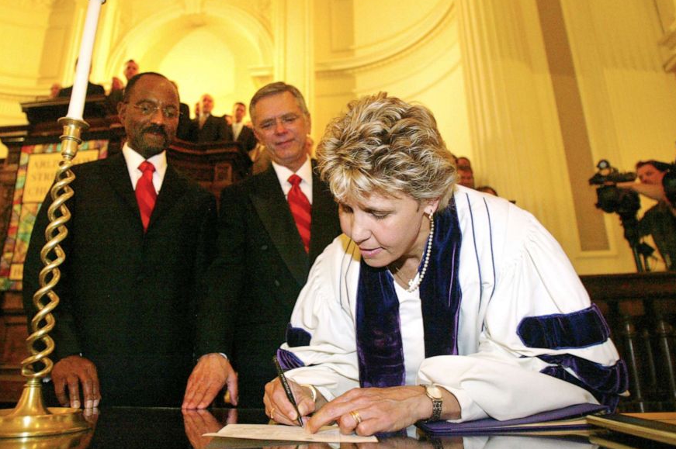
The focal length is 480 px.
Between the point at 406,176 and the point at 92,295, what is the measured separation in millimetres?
1332

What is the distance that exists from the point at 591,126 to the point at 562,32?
54.3 inches

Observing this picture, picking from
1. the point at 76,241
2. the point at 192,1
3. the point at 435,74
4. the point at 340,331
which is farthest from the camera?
the point at 192,1

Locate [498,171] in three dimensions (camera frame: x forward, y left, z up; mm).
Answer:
(5583, -1838, 605)

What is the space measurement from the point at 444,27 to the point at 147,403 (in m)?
8.65

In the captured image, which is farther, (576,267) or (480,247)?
(576,267)

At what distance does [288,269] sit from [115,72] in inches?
401

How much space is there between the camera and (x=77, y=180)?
2.06 m

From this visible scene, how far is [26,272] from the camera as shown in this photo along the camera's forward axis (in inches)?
70.9

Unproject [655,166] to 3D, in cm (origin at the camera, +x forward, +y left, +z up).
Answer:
(443, -285, 52)

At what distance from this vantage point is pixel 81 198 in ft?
6.53

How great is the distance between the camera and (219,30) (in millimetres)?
11125

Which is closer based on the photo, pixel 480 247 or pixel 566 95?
pixel 480 247

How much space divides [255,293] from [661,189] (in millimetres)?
4027

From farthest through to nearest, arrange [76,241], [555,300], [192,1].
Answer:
[192,1]
[76,241]
[555,300]

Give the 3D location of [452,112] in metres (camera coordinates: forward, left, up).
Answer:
(8.49, -1.99, 1.95)

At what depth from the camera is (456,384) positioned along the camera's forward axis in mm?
1086

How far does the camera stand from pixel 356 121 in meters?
1.34

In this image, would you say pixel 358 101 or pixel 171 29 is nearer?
pixel 358 101

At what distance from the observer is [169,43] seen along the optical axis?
1115cm

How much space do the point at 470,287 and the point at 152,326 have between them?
1.23 metres

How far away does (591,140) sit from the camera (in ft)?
20.1

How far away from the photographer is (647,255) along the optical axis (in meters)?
4.26
